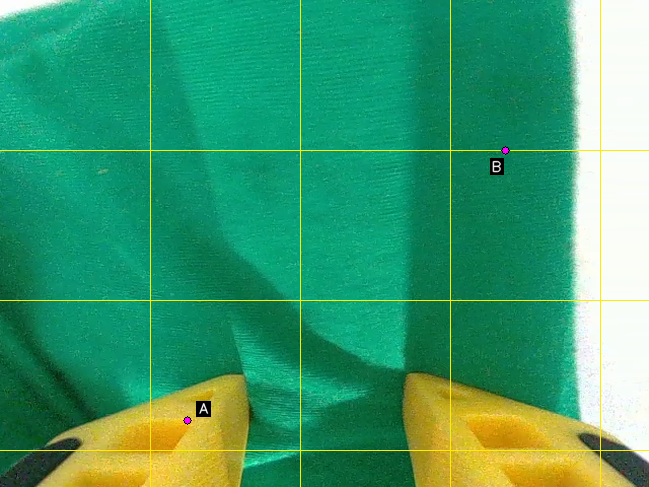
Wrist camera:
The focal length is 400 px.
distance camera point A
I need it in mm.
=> I'd say 70 millimetres.
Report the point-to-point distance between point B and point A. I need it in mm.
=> About 77 millimetres apart.
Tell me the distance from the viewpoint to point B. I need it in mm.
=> 76 millimetres from the camera.
